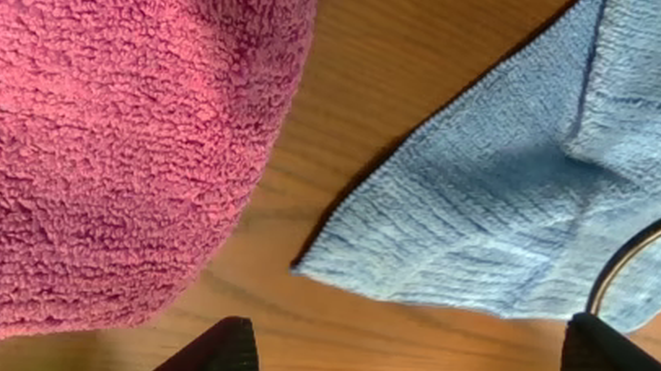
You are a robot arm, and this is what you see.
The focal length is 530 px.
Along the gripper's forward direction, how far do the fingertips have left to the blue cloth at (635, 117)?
Roughly 0.182 metres ahead of the tips.
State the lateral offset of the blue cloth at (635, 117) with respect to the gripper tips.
Approximately 0.122 metres right.
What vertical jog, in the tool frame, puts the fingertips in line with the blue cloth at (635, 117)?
Go 0.030 metres down.
